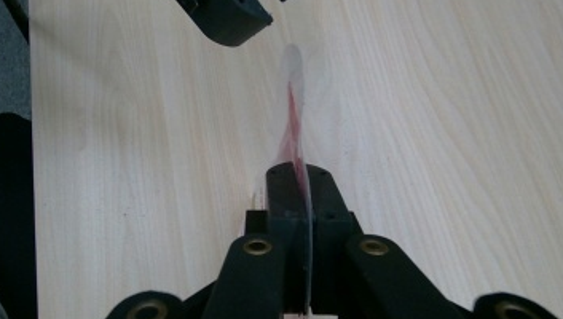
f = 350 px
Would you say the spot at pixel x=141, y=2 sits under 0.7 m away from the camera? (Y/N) Y
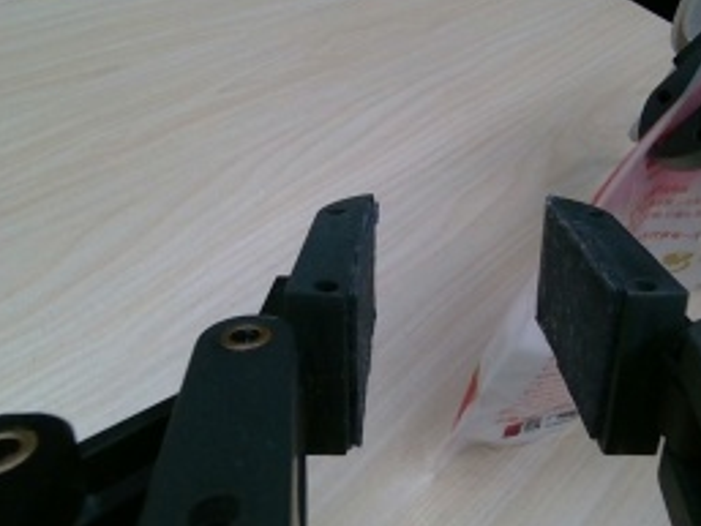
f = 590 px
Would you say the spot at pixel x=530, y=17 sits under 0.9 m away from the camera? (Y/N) Y
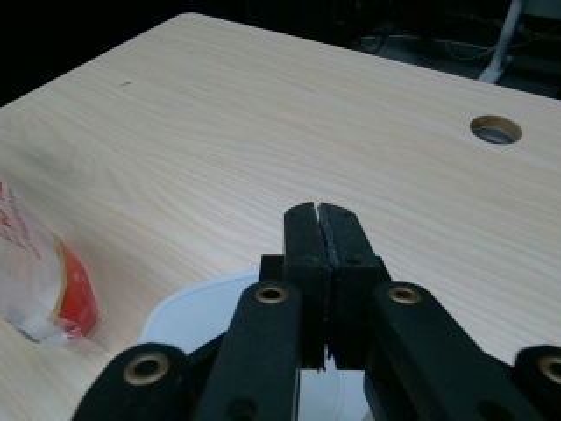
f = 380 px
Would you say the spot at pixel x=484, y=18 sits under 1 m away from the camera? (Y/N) N
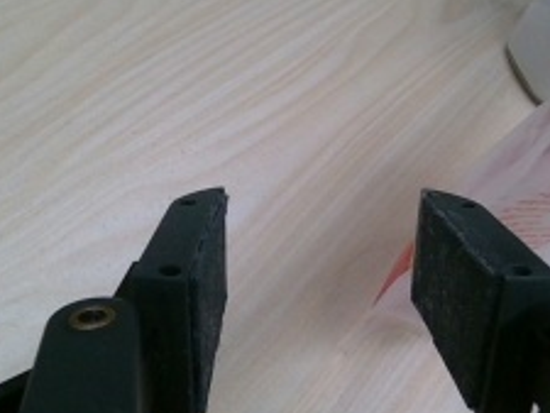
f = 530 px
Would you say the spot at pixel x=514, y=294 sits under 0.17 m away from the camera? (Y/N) Y
